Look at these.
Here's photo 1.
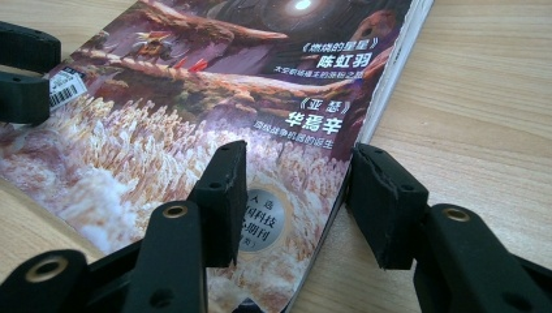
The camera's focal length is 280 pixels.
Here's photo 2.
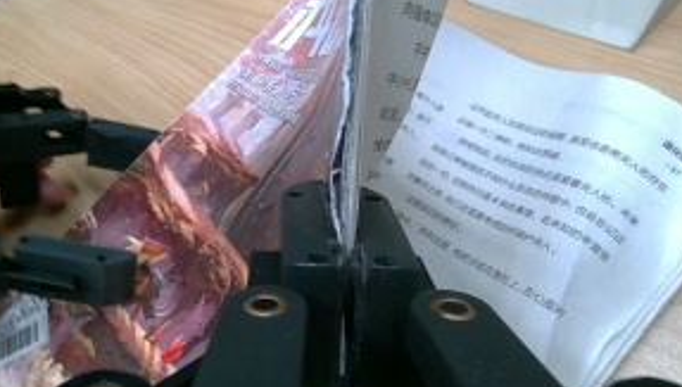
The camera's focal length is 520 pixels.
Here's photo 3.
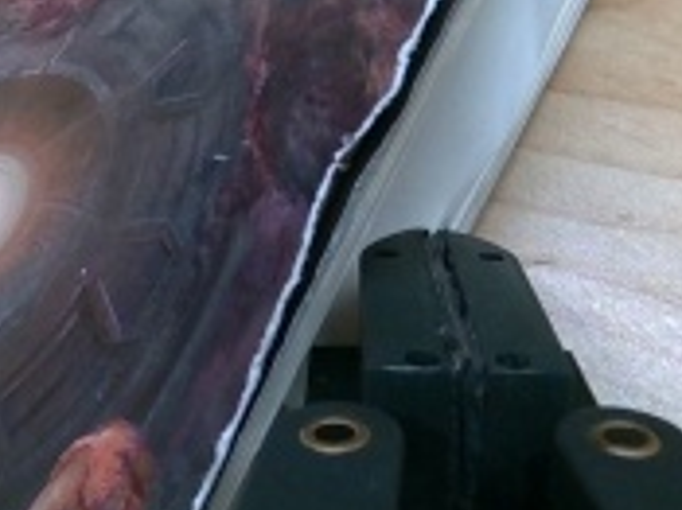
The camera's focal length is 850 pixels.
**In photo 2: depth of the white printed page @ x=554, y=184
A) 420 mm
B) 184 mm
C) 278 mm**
B) 184 mm

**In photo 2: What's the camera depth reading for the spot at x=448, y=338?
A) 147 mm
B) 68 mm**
B) 68 mm

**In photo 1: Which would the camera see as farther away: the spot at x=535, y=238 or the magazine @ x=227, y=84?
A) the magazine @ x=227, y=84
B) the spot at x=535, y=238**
A) the magazine @ x=227, y=84

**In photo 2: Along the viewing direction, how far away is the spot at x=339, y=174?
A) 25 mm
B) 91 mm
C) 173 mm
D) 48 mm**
B) 91 mm

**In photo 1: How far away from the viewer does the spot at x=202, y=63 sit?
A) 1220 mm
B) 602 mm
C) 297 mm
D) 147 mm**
D) 147 mm

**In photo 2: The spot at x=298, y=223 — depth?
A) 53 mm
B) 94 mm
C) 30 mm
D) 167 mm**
B) 94 mm

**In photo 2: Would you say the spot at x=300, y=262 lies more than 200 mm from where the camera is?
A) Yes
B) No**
B) No

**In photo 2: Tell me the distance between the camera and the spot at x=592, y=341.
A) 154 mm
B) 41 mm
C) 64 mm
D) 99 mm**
A) 154 mm

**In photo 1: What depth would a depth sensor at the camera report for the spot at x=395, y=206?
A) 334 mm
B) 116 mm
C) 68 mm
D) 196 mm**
C) 68 mm

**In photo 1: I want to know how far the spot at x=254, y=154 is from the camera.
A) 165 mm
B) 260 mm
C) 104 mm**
C) 104 mm

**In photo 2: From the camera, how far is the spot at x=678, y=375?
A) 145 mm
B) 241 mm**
A) 145 mm

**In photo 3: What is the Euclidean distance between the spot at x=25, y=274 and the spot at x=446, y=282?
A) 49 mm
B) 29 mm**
A) 49 mm

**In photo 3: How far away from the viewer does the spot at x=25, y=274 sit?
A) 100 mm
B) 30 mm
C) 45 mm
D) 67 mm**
A) 100 mm

